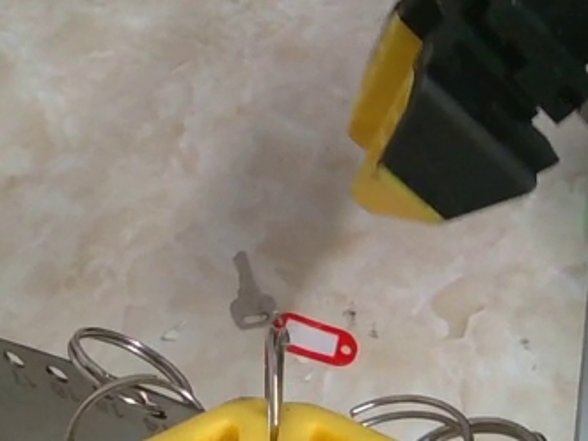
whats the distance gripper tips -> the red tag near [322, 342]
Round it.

0.30 m

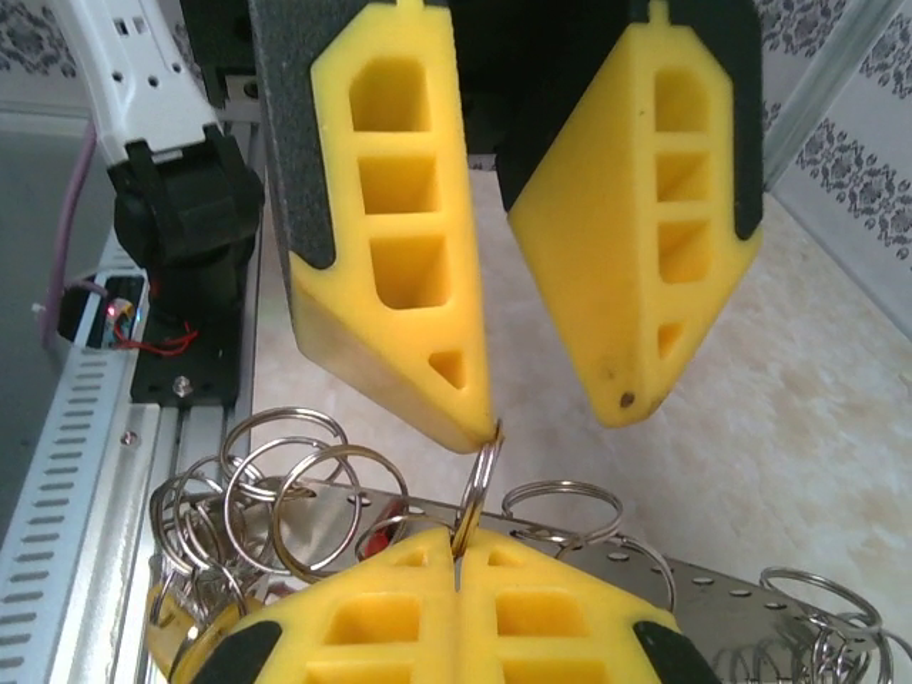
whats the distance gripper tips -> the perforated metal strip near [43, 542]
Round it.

0.34 m

